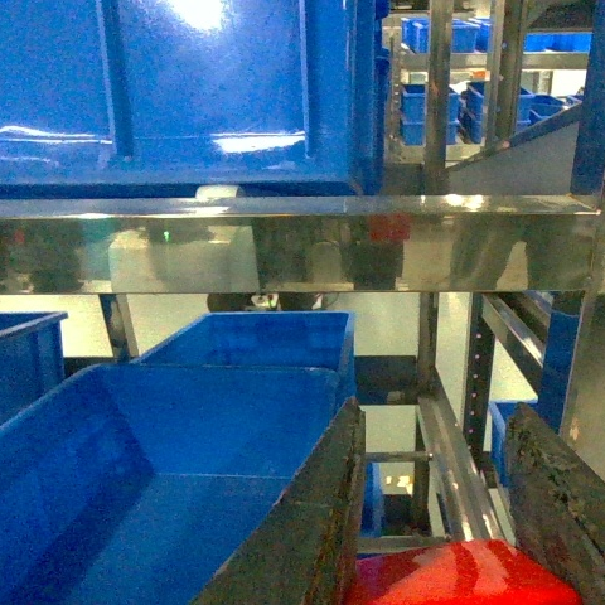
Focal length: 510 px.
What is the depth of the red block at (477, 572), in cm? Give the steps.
Real span ≈ 2.9 cm
Opposite edges: (356, 572), (550, 572)
Span in pixels = 550 − 356 = 194 px
Depth = focal length × real span / span in pixels = 510 × 2.9 / 194 = 7.6 cm
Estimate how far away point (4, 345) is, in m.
0.896
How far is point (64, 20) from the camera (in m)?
0.254
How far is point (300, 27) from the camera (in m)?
0.249
